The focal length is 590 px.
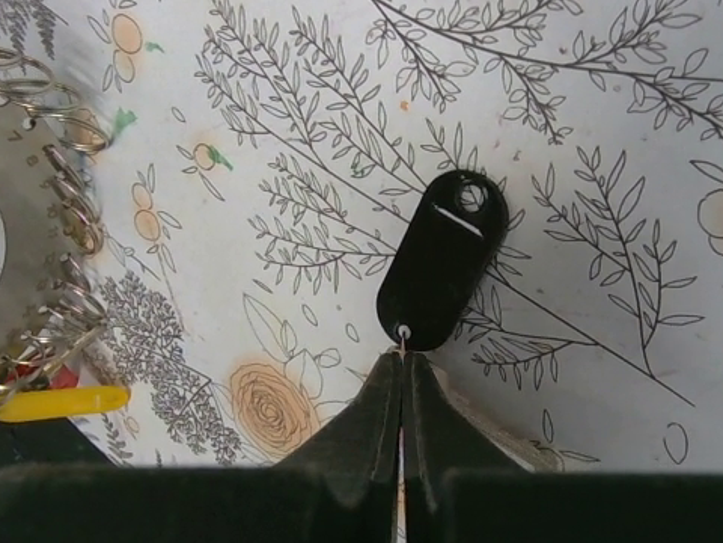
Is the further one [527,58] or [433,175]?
[433,175]

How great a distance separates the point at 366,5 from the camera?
0.14 metres

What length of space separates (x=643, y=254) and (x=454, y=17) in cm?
6.5

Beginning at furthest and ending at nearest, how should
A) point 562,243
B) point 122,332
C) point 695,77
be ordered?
1. point 122,332
2. point 562,243
3. point 695,77

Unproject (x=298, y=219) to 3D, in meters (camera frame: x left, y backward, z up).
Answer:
(0.017, -0.170, 0.015)

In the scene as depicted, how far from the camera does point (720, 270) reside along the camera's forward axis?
113 millimetres

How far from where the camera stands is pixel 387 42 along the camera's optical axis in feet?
0.45

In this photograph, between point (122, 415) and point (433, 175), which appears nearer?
point (433, 175)

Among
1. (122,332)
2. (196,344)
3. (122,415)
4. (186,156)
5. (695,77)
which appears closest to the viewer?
(695,77)

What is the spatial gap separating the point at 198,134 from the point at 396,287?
0.08 meters

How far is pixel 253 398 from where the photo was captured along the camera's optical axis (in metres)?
0.21

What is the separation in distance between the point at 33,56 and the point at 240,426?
5.80 inches

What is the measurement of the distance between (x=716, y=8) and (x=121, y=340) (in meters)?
0.23

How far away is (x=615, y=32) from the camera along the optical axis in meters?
0.11

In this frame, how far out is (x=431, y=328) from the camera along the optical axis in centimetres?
15.1

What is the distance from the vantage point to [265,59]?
0.520ft

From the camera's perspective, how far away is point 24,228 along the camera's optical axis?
0.700 feet

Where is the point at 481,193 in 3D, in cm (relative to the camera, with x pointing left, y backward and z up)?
(-2.7, -13.4, 1.8)

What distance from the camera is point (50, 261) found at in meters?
0.23

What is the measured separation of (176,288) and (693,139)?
168 mm

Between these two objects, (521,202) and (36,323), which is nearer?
(521,202)

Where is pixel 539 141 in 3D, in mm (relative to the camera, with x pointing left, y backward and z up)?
(-38, -125, 28)

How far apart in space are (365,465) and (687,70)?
0.09 metres
